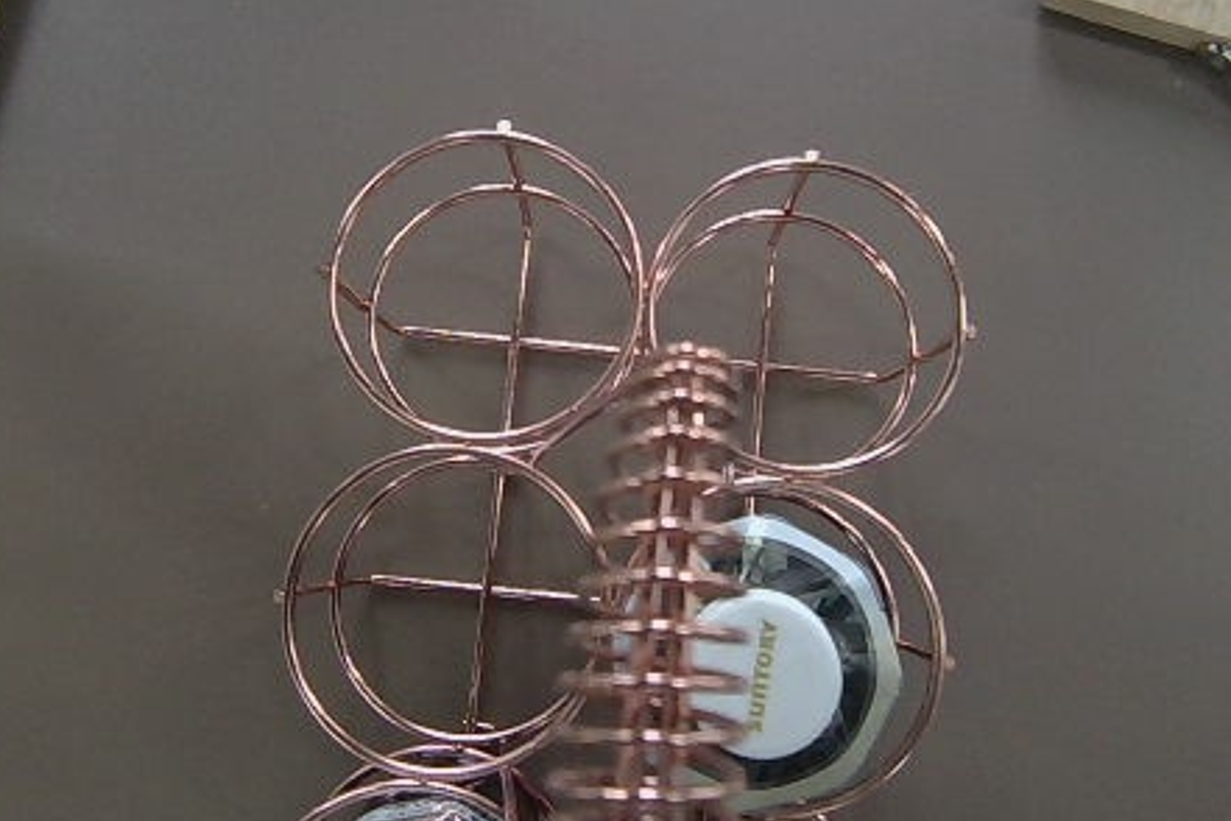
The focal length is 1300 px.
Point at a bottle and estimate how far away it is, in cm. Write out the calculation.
Position in the image: (819, 643)
Edges: (790, 802), (806, 535)
Size in pixels = √((806 - 790)² + (802 - 535)²) = 267 px
Physical size ≈ 6.5 cm
Depth = focal length · physical size / size in pixels = 1300 · 6.5 / 267 = 31.6 cm
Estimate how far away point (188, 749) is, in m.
0.445
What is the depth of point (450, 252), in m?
0.471
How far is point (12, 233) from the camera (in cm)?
47.4
